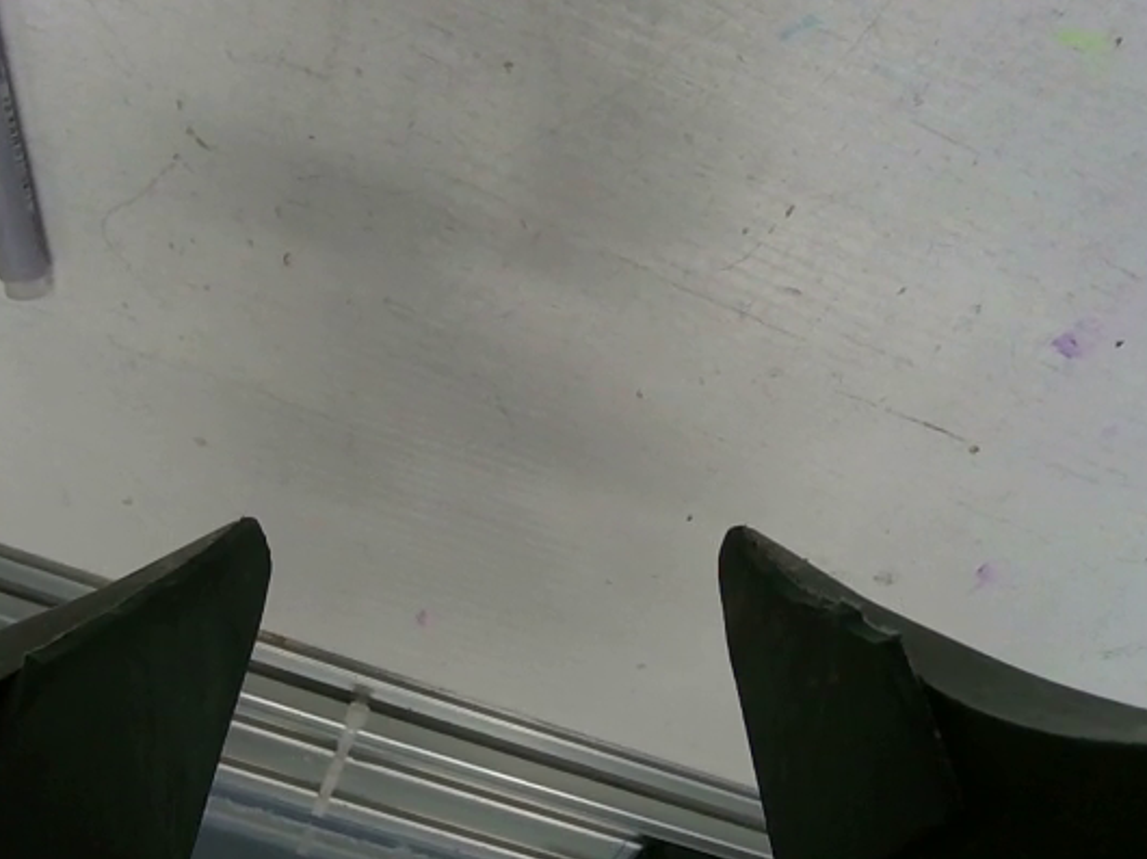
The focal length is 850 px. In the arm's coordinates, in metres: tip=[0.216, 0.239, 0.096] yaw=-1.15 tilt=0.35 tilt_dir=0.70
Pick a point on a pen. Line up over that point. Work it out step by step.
Pen: pixel (14, 228)
Going straight down, the gripper lands at: (535, 351)
Gap right in the image ≈ -0.131 m
Gap up in the image ≈ 0.030 m
Image right, in the arm's axes = (cos(yaw), sin(yaw)) = (cos(-1.15), sin(-1.15)) = (0.408, -0.913)
Image up, in the arm's axes = (-sin(yaw), cos(yaw)) = (0.913, 0.408)
Move = gap right * image right + gap up * image up = -0.131 * (0.408, -0.913) + 0.030 * (0.913, 0.408) = (-0.026, 0.132) m
Target = tip + move = (0.216, 0.239) + (-0.026, 0.132) = (0.190, 0.371) m
Distance to move = sqrt((-0.026)^2 + 0.132^2) = 0.135 m
Lined up before moving (within 0.02 m)? 0.135 >= 0.02, so no
